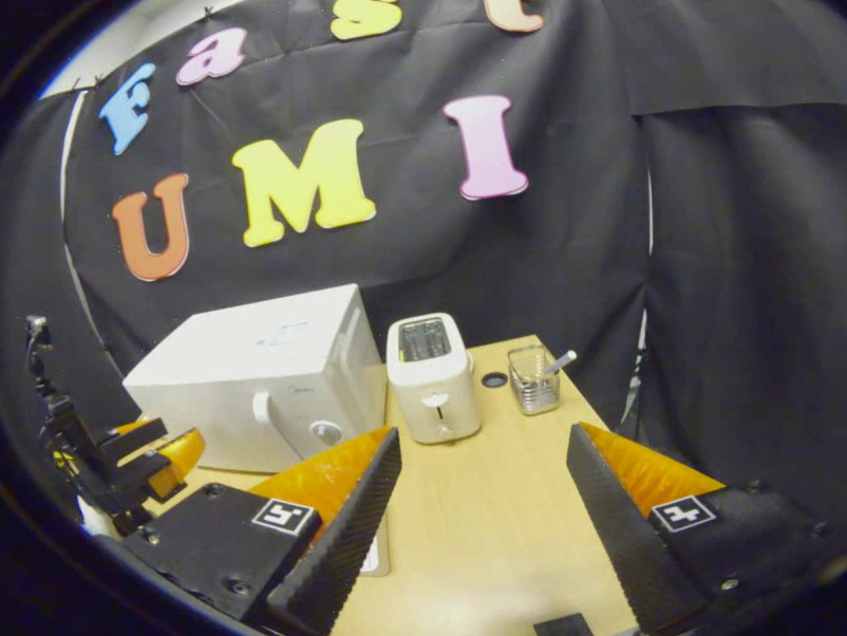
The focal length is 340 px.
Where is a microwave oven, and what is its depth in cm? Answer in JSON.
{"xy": [255, 378], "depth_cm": 34.3}
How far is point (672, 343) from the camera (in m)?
0.931
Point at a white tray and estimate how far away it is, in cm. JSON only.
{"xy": [380, 550], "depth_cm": 29.3}
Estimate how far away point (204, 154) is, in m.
0.585
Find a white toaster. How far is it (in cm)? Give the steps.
Position in the image: (432, 378)
Endpoints: (390, 387), (473, 372)
Size in the image = √((473 - 390)² + (387 - 372)²) = 84 px
True size ≈ 12.5 cm
Distance from the camera = focal length · true size / size in the image = 340 · 12.5 / 84 = 50.6 cm
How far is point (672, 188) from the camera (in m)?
0.750
